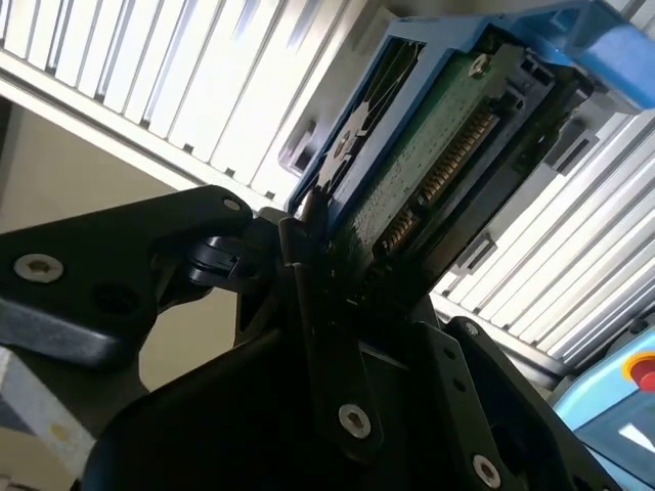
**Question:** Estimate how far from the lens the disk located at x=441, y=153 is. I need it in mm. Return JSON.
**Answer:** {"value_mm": 96}

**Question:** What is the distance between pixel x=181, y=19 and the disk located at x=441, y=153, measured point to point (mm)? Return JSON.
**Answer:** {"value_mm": 300}

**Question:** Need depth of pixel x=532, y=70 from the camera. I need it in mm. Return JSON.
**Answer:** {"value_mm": 85}

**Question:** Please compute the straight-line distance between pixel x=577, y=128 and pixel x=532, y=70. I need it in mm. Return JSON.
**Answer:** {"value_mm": 277}

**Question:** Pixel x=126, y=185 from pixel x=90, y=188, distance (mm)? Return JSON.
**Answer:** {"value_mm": 126}

